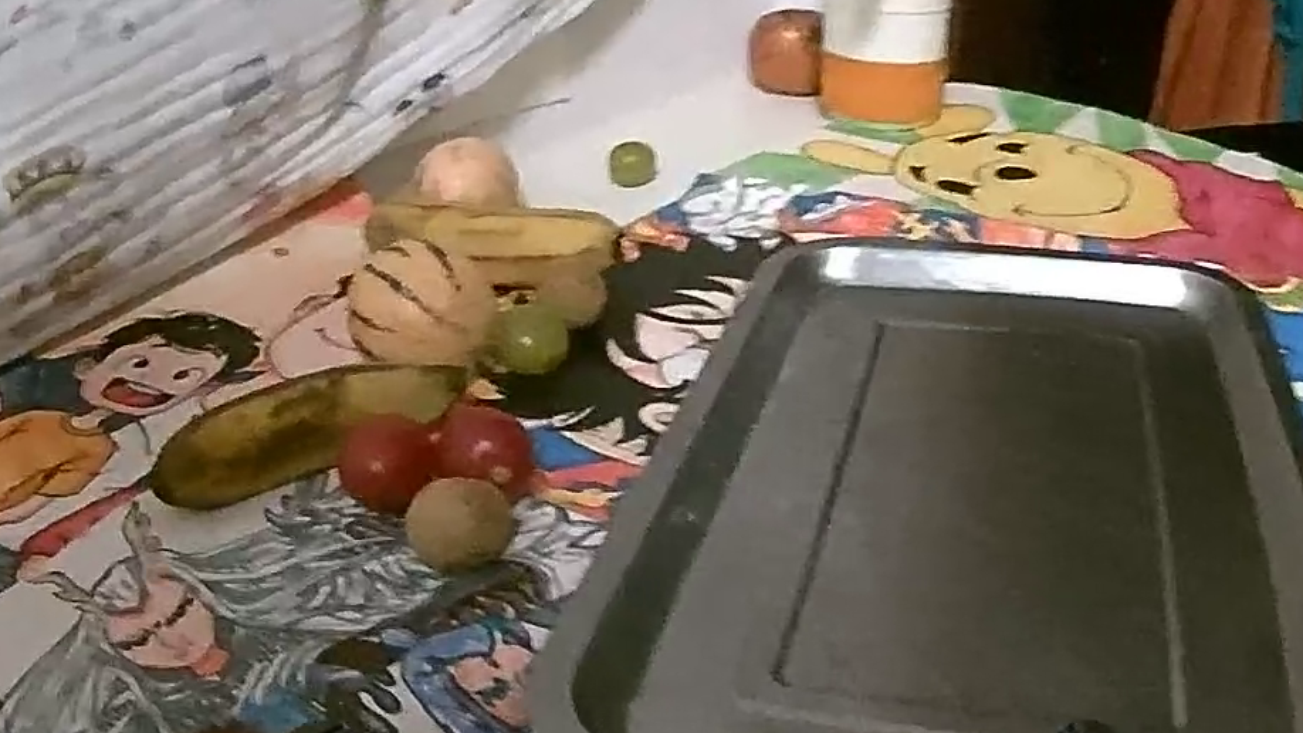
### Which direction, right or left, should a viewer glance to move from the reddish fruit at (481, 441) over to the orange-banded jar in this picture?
right

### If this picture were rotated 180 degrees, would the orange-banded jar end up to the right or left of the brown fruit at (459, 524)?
left

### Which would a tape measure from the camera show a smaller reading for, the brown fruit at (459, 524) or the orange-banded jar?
the brown fruit

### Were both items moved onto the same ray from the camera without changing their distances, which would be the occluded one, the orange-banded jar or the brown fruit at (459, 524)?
the orange-banded jar

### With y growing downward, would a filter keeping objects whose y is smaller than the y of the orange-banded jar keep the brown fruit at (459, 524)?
no

